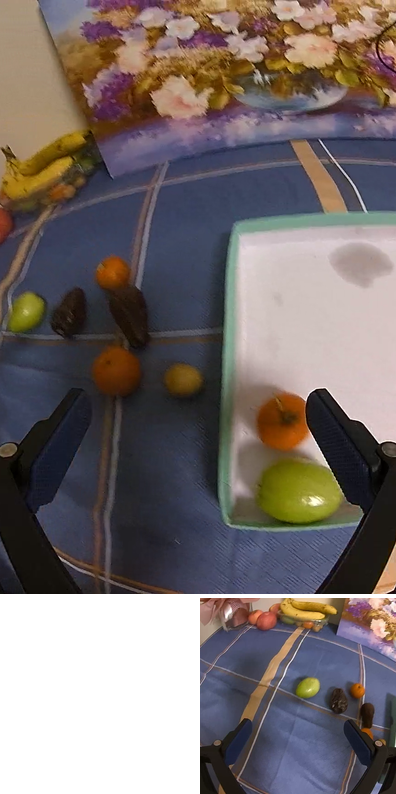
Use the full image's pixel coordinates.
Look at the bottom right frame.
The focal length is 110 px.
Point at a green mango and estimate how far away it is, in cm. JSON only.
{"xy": [308, 687], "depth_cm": 20.9}
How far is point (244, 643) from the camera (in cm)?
32.0
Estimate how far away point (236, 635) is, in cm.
34.7
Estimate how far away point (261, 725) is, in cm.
19.5
